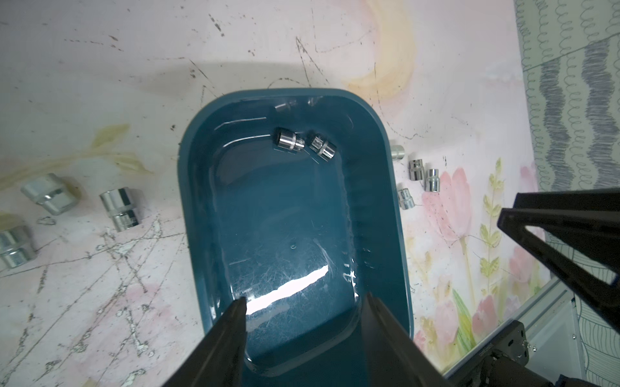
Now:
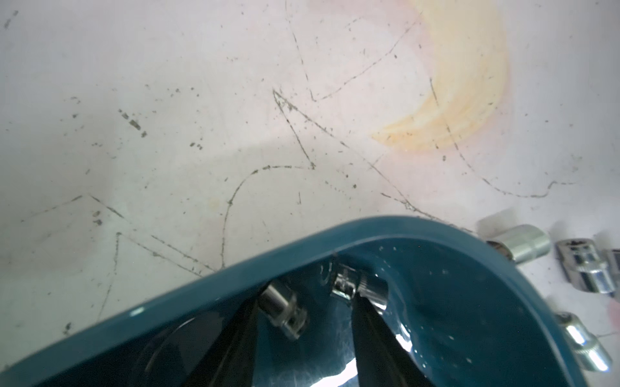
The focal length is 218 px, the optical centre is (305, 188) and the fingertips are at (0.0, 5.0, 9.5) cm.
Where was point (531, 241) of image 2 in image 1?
[398, 151]
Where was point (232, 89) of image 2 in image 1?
[275, 28]
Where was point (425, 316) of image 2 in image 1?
[348, 166]
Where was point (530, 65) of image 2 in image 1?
[421, 74]
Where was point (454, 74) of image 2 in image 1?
[386, 65]
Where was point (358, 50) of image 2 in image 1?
[343, 32]
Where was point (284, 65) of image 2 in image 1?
[304, 24]
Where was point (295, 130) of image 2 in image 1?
[304, 64]
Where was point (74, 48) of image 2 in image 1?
out of view
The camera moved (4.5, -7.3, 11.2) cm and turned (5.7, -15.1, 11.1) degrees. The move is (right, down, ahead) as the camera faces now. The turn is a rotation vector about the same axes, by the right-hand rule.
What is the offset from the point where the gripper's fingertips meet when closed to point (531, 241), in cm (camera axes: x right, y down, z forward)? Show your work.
Same point in image 1: (398, 151)
Lens distortion: small, but non-square pixels can throw off triangulation
Depth by eye ≈ 11.7 cm
Right of the camera ≈ 12.2 cm
Down from the camera ≈ 2.7 cm
From the fingertips = (right, down, depth) - fingertips = (12.2, 2.7, 11.7) - (0.0, 5.0, 9.5) = (12.2, -2.3, 2.2) cm
If I closed now, would that point be between the fingertips? no
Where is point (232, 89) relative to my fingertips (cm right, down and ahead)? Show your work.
Same point in image 1: (275, 28)
Lens distortion: small
Corrected for the turn = (275, 28) rotated by (-5.7, 15.1, -11.1) degrees = (307, 64)
Disparity in x = 307 - 232 = 75 px
Pixels from centre = 307 - 305 = 2 px
Depth = (focal length × move right - pixels from centre × move ahead) / disparity = (218 × 4.5 - 2 × 11.2) / 75 = (981 - 22.4) / 75 = 958.6 / 75 = 12.8 cm
Right of the camera ≈ -4.3 cm
Down from the camera ≈ -5.4 cm
From the fingertips = (right, down, depth) - fingertips = (-4.3, -5.4, 12.8) - (0.0, 5.0, 9.5) = (-4.3, -10.4, 3.3) cm
If I closed now, would that point be between the fingertips? no
